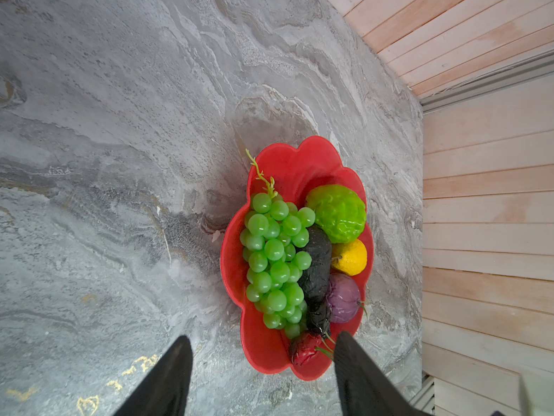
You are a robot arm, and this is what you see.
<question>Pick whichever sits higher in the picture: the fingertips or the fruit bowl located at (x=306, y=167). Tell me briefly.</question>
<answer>In the picture, the fruit bowl located at (x=306, y=167) appears higher than the fingertips.</answer>
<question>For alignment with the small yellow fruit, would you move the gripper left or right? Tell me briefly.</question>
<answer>Right, no doubt.</answer>
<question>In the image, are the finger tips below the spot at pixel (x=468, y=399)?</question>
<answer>Nope.</answer>
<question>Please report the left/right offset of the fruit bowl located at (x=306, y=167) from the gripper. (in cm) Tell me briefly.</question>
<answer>Looks like 5.8 centimeters right.</answer>
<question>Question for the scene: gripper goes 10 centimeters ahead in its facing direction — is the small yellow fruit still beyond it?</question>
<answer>yep</answer>
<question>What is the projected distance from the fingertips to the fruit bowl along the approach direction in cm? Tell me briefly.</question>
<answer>22.7 centimeters forward.</answer>
